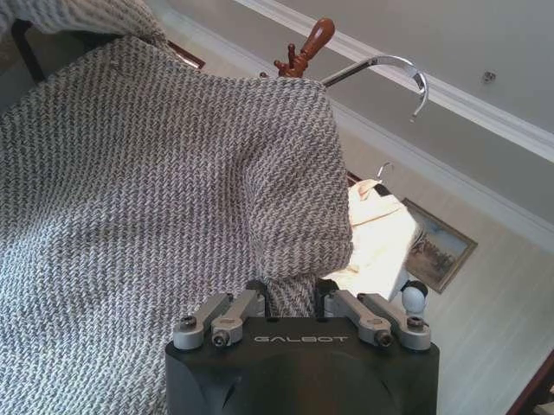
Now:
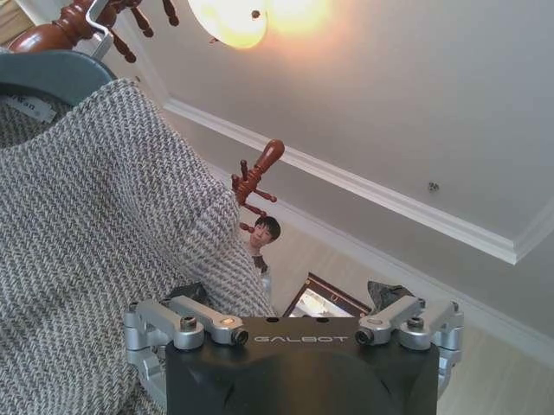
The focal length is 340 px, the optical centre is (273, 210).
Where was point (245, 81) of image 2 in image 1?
out of view
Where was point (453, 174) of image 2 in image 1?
[517, 62]
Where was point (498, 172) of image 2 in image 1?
out of view
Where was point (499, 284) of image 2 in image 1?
[536, 184]
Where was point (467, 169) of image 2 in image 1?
[537, 56]
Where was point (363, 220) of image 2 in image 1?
[400, 112]
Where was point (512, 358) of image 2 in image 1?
[529, 253]
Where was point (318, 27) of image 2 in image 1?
out of view
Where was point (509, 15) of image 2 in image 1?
out of view
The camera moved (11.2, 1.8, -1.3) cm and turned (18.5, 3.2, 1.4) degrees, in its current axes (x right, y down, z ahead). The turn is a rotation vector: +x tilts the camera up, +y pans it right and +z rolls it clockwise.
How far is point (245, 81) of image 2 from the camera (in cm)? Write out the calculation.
In image 1: out of view, so can't triangulate
Estimated depth ≈ 296.5 cm
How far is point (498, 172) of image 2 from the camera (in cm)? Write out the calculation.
In image 1: out of view, so can't triangulate
Estimated depth ≈ 208.2 cm
